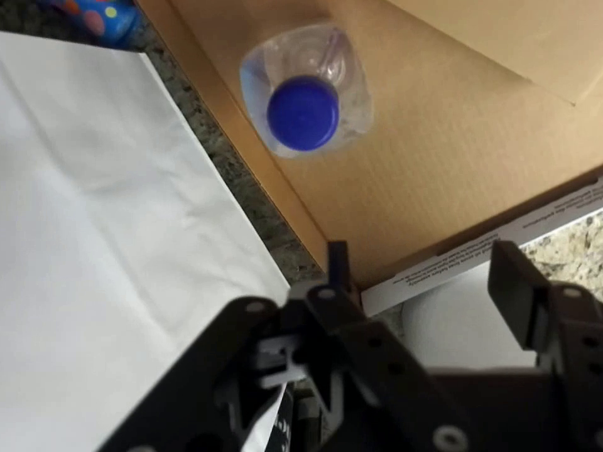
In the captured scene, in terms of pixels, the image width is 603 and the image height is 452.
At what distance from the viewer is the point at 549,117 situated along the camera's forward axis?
36.0 centimetres

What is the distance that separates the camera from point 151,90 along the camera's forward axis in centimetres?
31.7

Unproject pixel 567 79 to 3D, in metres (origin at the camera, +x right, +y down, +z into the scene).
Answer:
(0.182, -0.100, 0.301)

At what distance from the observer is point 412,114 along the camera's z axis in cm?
36.5

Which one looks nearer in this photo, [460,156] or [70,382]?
[70,382]

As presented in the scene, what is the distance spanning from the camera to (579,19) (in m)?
0.28

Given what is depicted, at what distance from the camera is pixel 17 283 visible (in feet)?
0.53

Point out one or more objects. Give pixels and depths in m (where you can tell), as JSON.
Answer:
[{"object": "cardboard box", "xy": [538, 37], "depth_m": 0.293}, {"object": "water bottle", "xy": [306, 113]}, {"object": "shallow cardboard tray", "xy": [438, 176], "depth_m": 0.387}]

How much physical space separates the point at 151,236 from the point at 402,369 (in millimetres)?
184

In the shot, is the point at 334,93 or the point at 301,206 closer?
the point at 334,93

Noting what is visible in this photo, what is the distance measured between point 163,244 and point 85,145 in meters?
0.06

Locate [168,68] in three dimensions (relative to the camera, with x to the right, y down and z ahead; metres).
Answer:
(-0.101, -0.121, 0.364)

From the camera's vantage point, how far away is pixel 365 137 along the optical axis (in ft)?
1.23

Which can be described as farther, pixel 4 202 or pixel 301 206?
pixel 301 206

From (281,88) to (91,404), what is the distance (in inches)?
5.40

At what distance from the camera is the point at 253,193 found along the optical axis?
16.06 inches

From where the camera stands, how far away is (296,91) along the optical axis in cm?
18.7

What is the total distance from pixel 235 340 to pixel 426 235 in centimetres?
33.5
